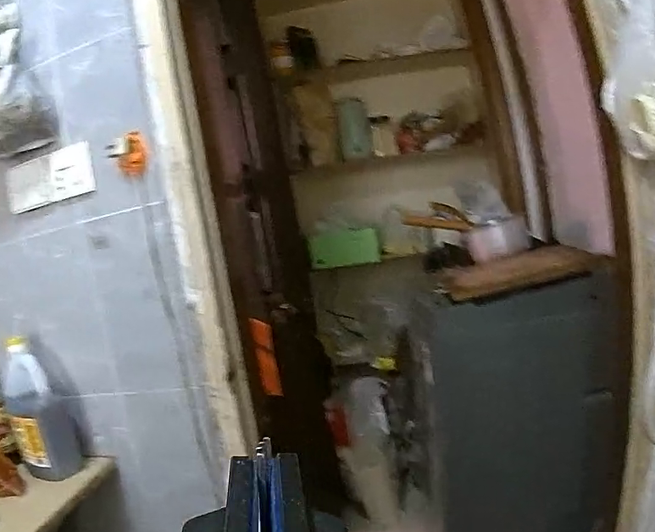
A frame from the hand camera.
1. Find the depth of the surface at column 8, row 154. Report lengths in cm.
74.1cm
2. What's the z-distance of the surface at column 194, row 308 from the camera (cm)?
79.1cm
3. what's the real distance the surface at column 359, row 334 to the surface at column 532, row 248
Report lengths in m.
0.893m
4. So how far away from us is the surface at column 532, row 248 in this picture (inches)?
55.7in
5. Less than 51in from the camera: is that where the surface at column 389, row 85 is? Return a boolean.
false
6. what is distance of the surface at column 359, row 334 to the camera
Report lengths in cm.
210.5cm
